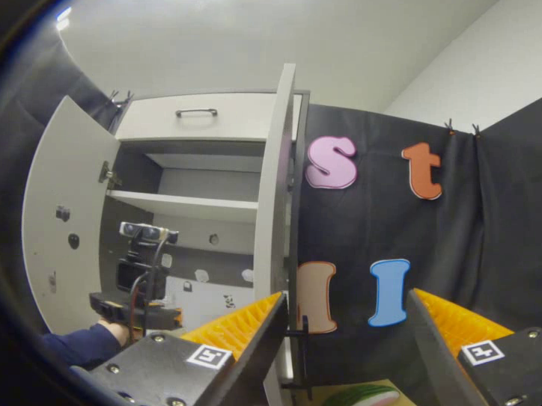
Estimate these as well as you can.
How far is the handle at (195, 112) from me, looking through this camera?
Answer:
54.4 cm from the camera.
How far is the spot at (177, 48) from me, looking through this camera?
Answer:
161.3 cm from the camera.
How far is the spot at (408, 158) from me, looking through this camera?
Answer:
79.8 cm from the camera.
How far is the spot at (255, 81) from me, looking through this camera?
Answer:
205.2 cm from the camera.
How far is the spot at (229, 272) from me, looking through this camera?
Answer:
76.5 cm from the camera.
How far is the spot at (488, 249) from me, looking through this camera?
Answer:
63.7 cm from the camera.
